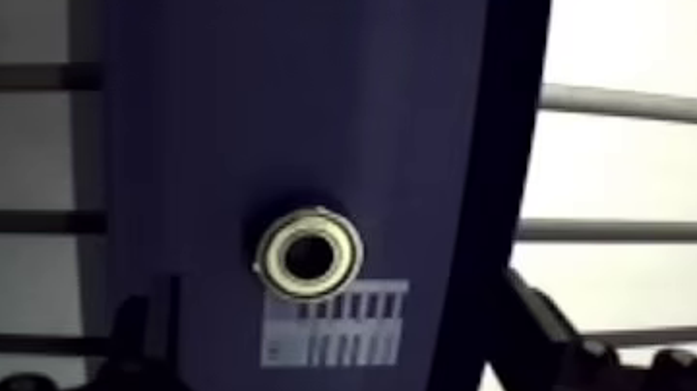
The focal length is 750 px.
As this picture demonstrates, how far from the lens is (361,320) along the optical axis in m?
0.262

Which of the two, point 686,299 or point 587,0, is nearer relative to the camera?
point 587,0

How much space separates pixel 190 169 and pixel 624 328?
0.629ft

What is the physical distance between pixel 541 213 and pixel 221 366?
12.8 cm

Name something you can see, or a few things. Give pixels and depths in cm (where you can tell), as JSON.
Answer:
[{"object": "white barcode label", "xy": [341, 328], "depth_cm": 26.1}, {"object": "small metal ring bearing", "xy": [312, 252]}]

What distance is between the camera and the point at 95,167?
0.228m

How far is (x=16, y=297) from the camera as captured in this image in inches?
9.46

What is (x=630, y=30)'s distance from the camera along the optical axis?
0.247 m

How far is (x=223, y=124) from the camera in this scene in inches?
8.88

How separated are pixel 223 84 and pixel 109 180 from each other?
45 mm

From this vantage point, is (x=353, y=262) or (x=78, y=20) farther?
(x=353, y=262)

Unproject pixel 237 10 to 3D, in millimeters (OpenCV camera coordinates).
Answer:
(-32, -55, 213)

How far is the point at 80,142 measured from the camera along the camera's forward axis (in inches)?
8.83

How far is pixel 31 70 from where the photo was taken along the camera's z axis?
0.218m

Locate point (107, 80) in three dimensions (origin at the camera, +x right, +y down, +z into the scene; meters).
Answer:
(-0.066, -0.032, 0.195)

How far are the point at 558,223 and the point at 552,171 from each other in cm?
2.4

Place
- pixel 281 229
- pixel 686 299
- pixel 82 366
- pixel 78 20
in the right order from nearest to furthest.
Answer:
1. pixel 78 20
2. pixel 281 229
3. pixel 82 366
4. pixel 686 299

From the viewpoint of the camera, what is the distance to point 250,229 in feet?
0.788
